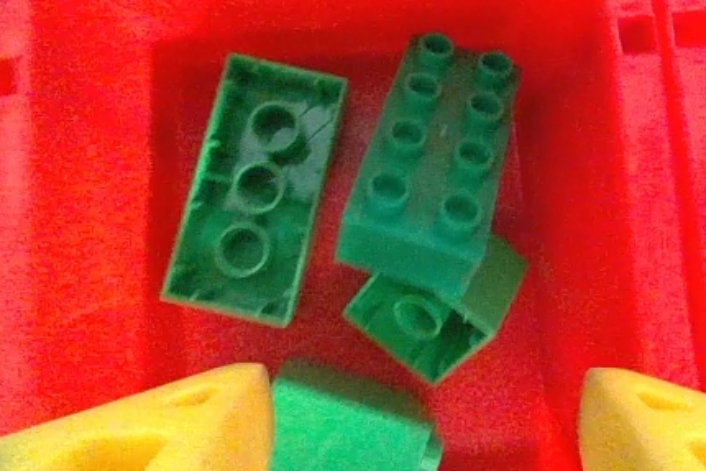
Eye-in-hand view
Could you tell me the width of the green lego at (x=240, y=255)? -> Something like 31 millimetres.
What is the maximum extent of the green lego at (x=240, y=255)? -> I'd say 63 millimetres.
